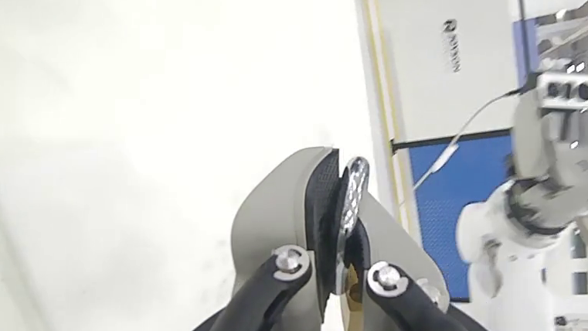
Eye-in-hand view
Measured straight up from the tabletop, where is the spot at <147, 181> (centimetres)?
approx. 0.0 cm
